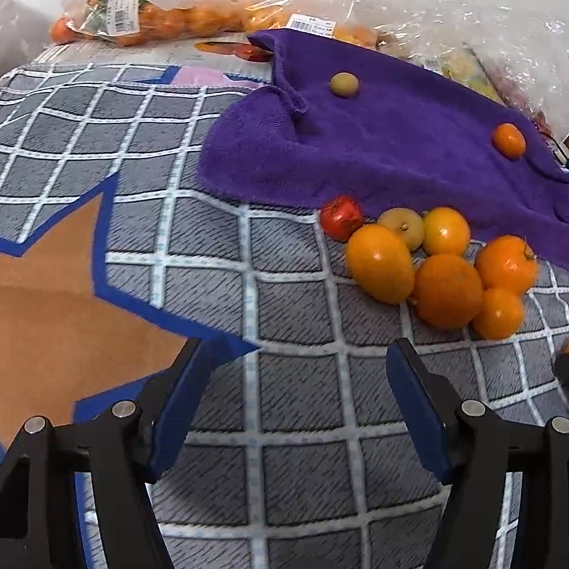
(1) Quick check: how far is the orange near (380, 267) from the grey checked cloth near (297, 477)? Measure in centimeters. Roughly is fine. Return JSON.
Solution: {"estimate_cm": 10}
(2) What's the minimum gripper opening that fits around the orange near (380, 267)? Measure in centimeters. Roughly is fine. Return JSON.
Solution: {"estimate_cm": 4}
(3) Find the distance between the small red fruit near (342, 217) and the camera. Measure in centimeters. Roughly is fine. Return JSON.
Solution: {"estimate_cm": 17}
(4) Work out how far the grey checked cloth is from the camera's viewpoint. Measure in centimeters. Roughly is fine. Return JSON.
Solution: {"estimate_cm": 11}
